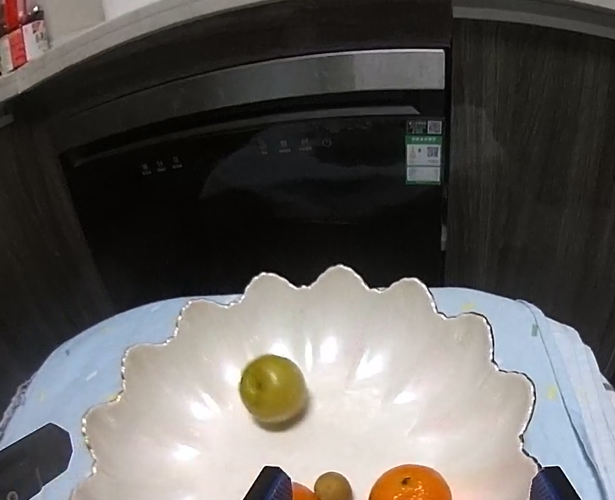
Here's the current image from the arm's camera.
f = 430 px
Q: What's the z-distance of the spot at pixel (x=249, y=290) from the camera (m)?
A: 0.351 metres
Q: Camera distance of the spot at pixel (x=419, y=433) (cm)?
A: 26.2 centimetres
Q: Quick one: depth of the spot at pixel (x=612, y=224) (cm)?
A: 48.8 centimetres
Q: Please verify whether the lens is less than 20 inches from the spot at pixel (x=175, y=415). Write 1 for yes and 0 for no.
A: 1
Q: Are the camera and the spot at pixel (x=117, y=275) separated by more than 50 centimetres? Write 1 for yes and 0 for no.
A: 1
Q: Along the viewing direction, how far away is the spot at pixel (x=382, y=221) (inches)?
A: 22.7 inches
